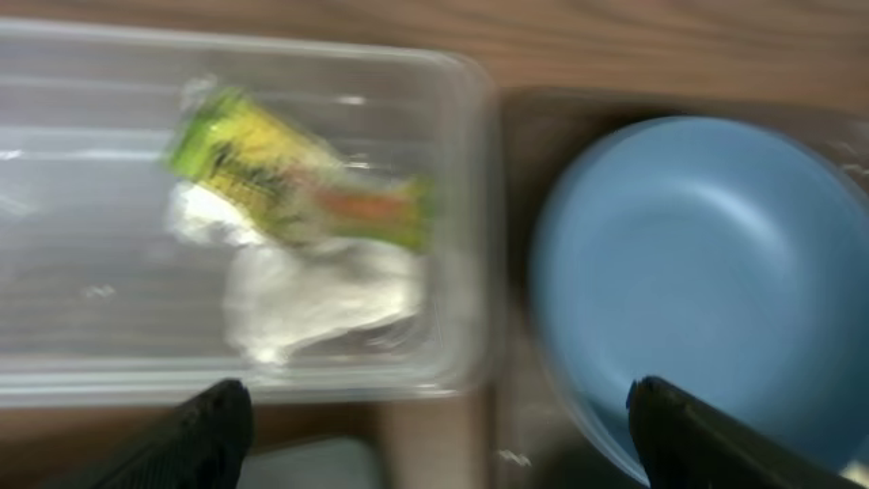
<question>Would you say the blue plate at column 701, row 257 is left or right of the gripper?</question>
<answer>I'm going with right.</answer>
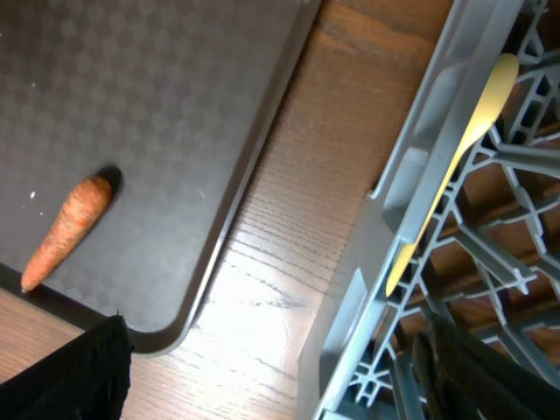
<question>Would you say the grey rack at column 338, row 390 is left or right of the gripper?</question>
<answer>I'm going with right.</answer>
